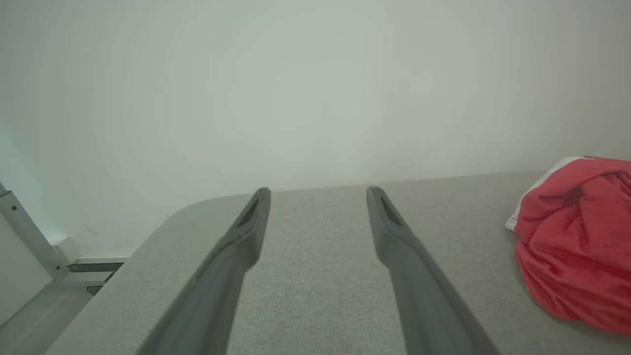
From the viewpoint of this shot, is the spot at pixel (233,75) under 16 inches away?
nope
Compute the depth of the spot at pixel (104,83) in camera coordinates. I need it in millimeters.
567 millimeters
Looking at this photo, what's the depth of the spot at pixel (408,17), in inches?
19.9 inches
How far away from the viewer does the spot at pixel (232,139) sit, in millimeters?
623 millimeters
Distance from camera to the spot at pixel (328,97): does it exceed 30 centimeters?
yep
